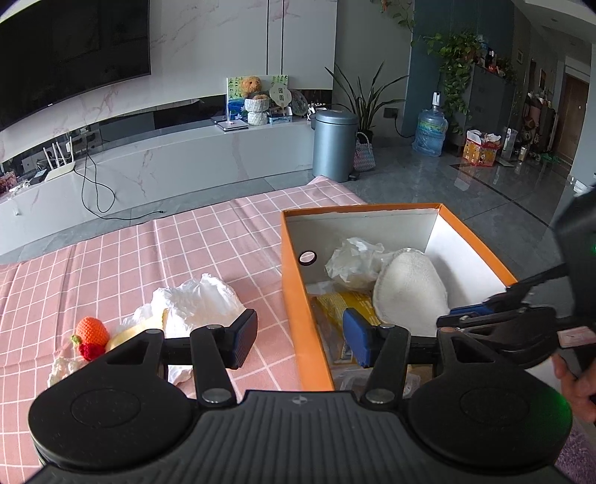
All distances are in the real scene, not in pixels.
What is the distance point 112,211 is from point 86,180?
244 mm

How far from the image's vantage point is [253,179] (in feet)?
5.258

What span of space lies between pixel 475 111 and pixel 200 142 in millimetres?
2470

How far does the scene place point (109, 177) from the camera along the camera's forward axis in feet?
3.847

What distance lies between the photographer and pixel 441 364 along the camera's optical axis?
2.77 inches

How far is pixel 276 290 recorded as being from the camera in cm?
36.3

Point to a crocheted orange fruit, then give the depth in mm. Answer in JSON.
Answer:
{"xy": [91, 331], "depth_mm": 243}

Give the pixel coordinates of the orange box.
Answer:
(294, 290)

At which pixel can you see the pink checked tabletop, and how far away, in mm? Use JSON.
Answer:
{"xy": [148, 261], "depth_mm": 397}

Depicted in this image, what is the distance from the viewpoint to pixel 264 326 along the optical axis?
0.318 meters

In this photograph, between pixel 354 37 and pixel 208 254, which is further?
pixel 354 37

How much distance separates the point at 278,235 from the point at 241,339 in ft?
1.181

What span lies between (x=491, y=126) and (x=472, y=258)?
3.056 m

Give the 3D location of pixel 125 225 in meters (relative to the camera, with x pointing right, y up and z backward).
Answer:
(-0.889, 0.119, -1.221)

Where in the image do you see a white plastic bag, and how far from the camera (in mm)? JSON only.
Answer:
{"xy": [198, 298], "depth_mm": 307}

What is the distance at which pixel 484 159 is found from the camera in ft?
7.120

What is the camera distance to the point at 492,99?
2.070 meters

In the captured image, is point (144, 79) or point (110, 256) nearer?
point (110, 256)

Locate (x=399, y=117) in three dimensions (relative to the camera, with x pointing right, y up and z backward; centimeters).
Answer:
(87.8, 115.4, -215.0)

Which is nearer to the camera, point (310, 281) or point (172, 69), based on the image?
point (310, 281)

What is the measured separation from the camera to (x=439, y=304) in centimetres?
25.8
